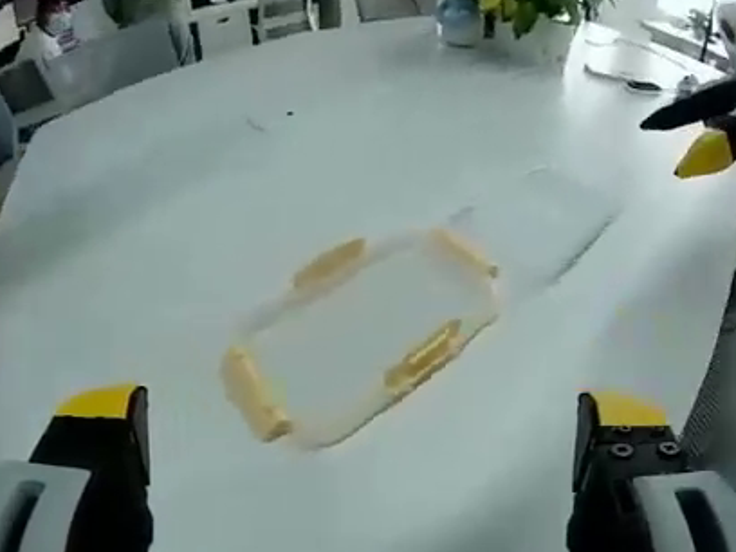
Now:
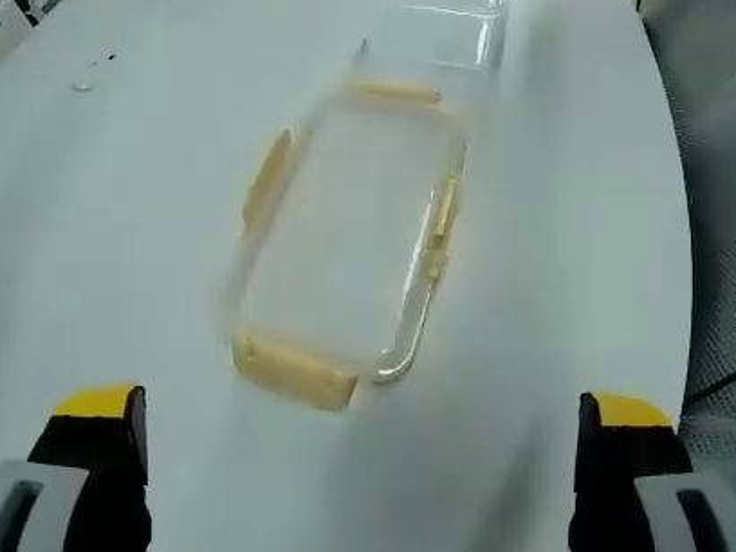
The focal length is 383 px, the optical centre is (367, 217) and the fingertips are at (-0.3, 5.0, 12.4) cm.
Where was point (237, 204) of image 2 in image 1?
[293, 268]
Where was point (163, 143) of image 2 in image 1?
[283, 200]
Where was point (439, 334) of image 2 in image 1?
[376, 432]
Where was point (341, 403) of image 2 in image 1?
[269, 435]
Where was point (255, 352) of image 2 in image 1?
[239, 366]
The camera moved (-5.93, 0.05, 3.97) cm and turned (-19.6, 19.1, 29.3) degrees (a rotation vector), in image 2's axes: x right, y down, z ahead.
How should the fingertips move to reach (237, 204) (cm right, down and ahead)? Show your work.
Match in image 1: (293, 268)
Lens distortion: too large to triangulate
Depth ≈ 23.5 cm
Right of the camera ≈ -8.4 cm
Down from the camera ≈ -0.8 cm
From the fingertips = (right, down, depth) - fingertips = (-8.4, -0.8, 23.5) - (-0.3, 5.0, 12.4) = (-8.1, -5.8, 11.1) cm
Between the fingers? no
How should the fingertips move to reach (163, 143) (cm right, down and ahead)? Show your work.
Match in image 1: (283, 200)
Lens distortion: too large to triangulate
Depth ≈ 27.5 cm
Right of the camera ≈ -16.6 cm
Down from the camera ≈ -6.0 cm
From the fingertips = (right, down, depth) - fingertips = (-16.6, -6.0, 27.5) - (-0.3, 5.0, 12.4) = (-16.3, -11.0, 15.1) cm
Between the fingers? no
